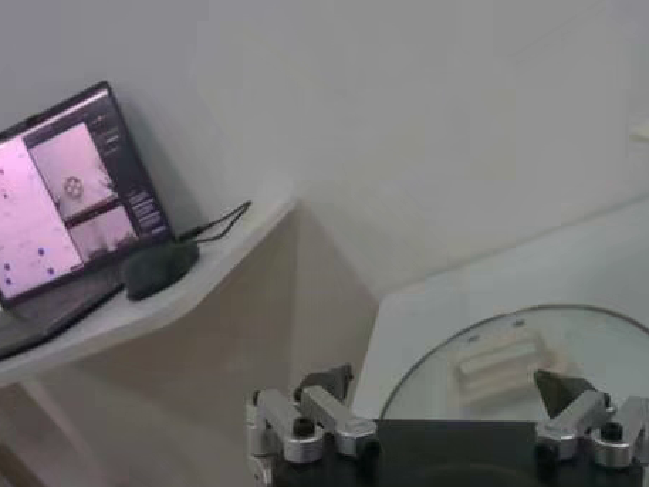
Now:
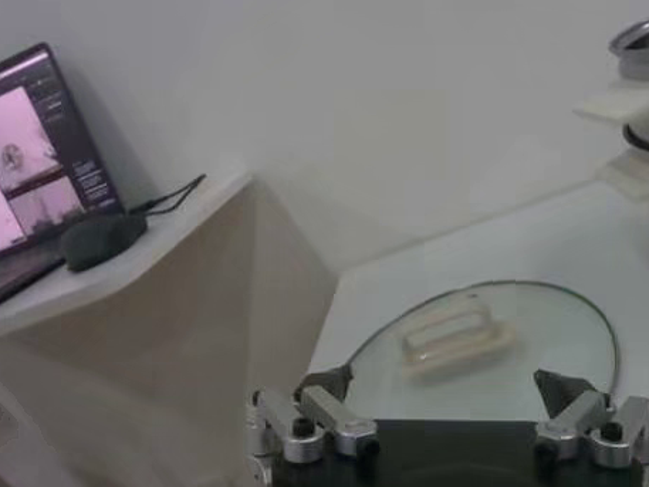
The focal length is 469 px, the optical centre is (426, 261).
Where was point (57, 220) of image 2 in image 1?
[112, 248]
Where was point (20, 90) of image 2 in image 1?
[82, 126]
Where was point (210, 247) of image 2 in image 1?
[254, 271]
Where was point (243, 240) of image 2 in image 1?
[286, 264]
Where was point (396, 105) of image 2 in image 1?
[438, 130]
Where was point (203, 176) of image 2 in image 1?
[249, 202]
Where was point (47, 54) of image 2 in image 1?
[107, 92]
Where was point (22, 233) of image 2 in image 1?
[79, 260]
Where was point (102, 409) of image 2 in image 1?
[149, 430]
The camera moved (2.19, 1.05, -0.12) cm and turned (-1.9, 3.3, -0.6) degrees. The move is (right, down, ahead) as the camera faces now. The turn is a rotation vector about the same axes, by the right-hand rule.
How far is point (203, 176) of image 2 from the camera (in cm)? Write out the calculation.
Same point in image 1: (249, 202)
Lens distortion: small
Without the rotation = (249, 202) rotated by (1.9, -3.3, 0.6) degrees = (217, 182)
Parallax in x = 217 - 203 = 14 px
Pixels from centre = 217 - 426 = -209 px
Depth = (focal length * move right - pixels from centre * move ahead) / parallax = (469 * 2.19 - (-209) * (-0.12)) / 14 = (1027.11 - 25.08) / 14 = 1002.03 / 14 = 71.6 cm
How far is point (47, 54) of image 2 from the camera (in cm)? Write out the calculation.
Same point in image 1: (107, 92)
Lens distortion: small
Without the rotation = (107, 92) rotated by (1.9, -3.3, 0.6) degrees = (63, 63)
Parallax in x = 63 - 47 = 16 px
Pixels from centre = 63 - 426 = -363 px
Depth = (focal length * move right - pixels from centre * move ahead) / parallax = (469 * 2.19 - (-363) * (-0.12)) / 16 = (1027.11 - 43.56) / 16 = 983.55 / 16 = 61.5 cm
